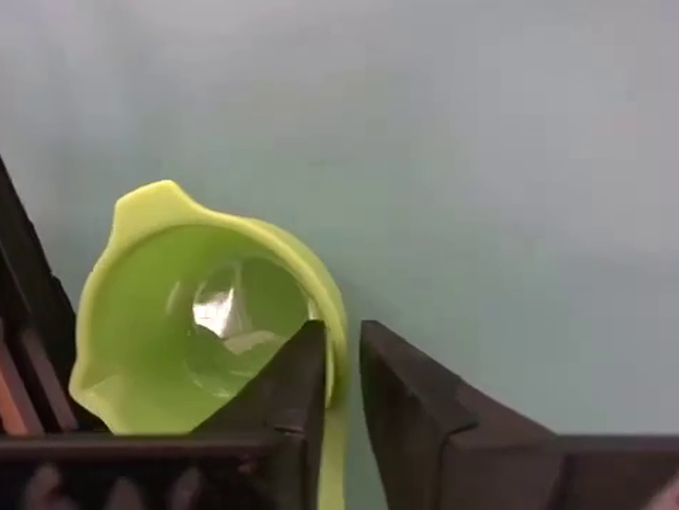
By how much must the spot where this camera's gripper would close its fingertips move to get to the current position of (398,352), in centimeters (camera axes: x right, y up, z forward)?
(1.0, 0.2, -2.4)

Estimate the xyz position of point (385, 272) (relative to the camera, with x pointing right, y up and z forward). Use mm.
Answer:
(12, -5, 120)

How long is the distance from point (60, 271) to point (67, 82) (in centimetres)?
5.5

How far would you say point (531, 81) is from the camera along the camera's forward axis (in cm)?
10.8

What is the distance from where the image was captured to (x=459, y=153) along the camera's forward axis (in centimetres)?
11.3

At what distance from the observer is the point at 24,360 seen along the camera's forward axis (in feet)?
0.415

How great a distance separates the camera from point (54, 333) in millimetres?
128

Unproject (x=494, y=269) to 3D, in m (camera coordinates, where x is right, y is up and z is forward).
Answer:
(0.038, -0.004, 0.117)

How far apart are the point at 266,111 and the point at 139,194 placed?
0.142 feet

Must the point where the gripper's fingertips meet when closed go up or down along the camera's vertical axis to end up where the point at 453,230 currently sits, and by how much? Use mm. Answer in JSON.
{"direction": "up", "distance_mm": 26}

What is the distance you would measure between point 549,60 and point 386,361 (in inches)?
3.07

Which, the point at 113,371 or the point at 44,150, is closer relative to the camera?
the point at 113,371

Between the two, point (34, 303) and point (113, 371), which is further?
point (34, 303)

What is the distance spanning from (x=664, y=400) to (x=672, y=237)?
40 mm

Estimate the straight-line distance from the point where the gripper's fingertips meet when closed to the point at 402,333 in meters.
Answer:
0.020

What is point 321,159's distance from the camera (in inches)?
4.61

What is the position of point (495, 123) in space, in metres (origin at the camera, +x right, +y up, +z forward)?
(0.036, 0.031, 0.111)

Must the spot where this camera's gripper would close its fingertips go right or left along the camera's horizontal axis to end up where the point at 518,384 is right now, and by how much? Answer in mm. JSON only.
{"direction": "right", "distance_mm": 45}

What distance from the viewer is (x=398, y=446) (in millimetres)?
75

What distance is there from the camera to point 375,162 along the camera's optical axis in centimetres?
11.6

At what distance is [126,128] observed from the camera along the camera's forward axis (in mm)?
122

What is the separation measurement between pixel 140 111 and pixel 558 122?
105mm

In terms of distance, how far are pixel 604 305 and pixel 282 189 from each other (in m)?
0.084

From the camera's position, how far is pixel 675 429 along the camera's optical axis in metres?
0.118
